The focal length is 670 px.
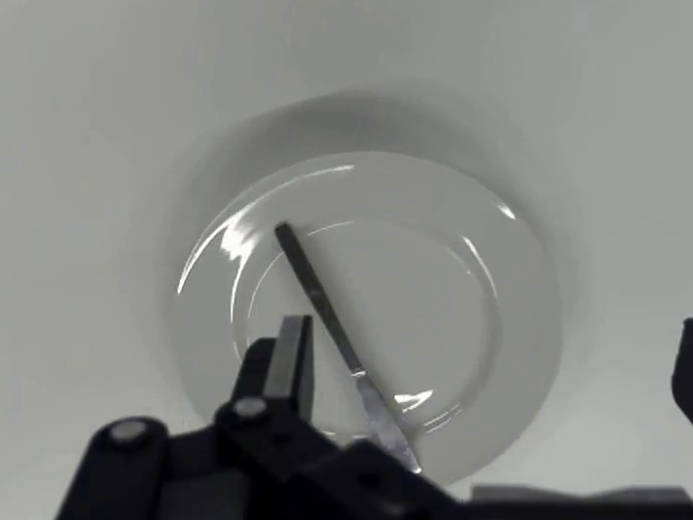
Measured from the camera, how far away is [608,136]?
1.334 ft

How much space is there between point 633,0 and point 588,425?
28.5 cm

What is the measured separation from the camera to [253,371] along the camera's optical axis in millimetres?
132

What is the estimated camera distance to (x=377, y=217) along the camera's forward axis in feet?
1.390

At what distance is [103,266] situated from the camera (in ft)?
1.472

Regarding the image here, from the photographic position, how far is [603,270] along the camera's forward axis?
437mm

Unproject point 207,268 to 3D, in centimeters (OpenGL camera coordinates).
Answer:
(-8.8, -0.5, -42.8)

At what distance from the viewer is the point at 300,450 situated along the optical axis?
0.338 ft

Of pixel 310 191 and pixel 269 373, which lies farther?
pixel 310 191

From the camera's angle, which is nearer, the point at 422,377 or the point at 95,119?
the point at 95,119

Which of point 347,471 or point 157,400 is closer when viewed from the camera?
point 347,471

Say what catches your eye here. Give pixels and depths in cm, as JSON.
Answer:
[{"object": "utensil", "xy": [330, 317], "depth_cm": 43.6}]

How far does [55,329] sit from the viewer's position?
1.528 feet

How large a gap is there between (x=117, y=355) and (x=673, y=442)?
15.84 inches

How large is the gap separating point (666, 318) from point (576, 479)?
0.457 feet

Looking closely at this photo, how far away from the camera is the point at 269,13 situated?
390mm

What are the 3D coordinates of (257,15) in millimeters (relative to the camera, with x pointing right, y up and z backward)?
(-52, 143, -390)

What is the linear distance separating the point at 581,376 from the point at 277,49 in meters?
0.299
